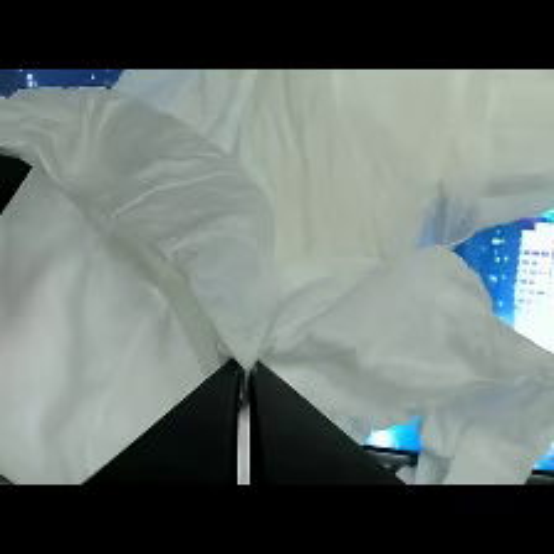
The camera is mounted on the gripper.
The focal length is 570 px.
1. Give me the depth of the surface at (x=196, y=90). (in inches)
15.3 in
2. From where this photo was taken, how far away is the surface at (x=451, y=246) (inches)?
14.9 in
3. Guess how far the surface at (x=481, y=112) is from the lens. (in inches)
13.8 in
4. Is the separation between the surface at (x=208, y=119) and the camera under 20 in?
yes
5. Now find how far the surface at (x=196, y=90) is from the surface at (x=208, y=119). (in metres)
0.023 m
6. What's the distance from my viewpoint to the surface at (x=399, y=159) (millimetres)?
362 mm
